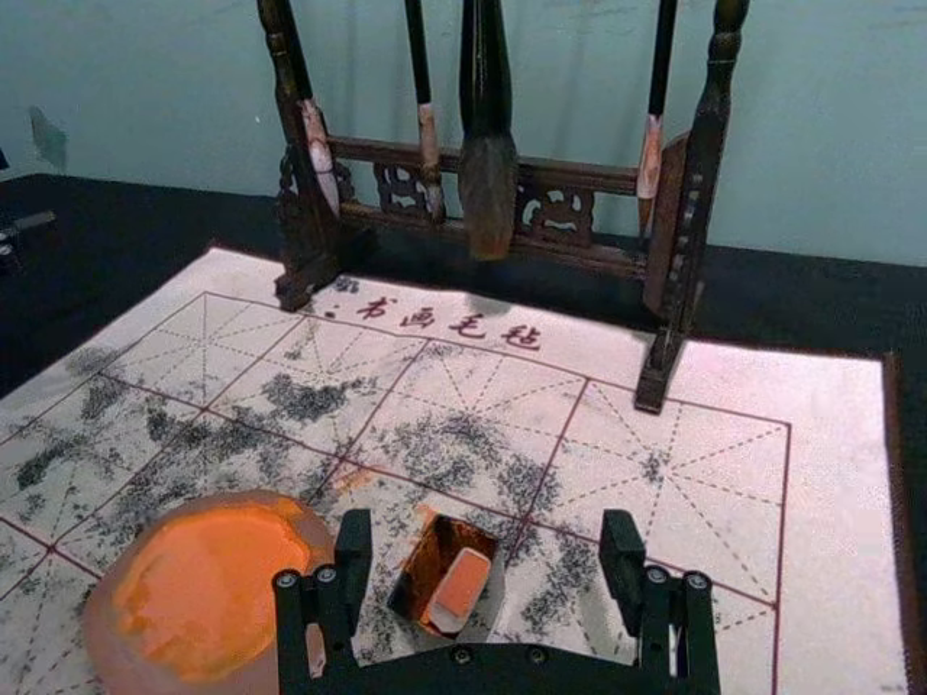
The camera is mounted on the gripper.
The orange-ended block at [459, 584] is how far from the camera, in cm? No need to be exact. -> Roughly 16 cm from the viewpoint.
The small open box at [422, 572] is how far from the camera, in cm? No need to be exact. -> Roughly 20 cm from the viewpoint.
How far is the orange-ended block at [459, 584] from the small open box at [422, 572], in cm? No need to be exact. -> 4 cm
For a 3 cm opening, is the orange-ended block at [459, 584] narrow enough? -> Yes.
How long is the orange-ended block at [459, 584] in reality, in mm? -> My estimate is 25 mm.
